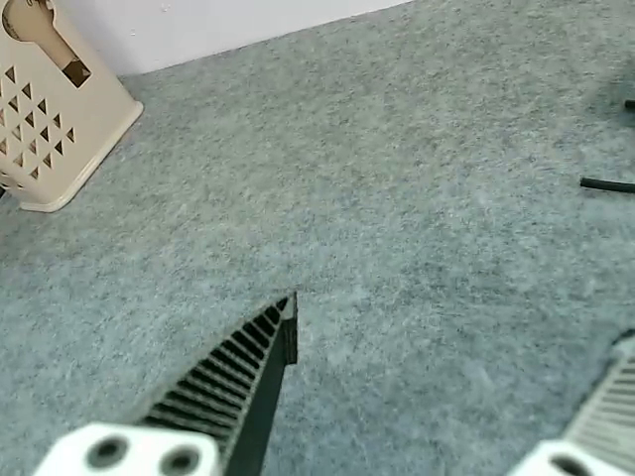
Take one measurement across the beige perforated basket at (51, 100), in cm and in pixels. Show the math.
Physical span ~ 14.5 cm
Edges: (71, 25), (71, 198)
Span in pixels = 198 - 25 = 173 px
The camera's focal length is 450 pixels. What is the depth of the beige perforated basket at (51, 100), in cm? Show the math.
Depth = focal length * physical span / span in pixels = 450 * 14.5 / 173 = 37.7 cm
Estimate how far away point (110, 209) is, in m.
0.350
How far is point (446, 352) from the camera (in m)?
0.183
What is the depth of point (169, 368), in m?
0.232
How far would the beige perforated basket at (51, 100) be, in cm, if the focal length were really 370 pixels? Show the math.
Depth = focal length * physical span / span in pixels = 370 * 14.5 / 173 = 31.0 cm
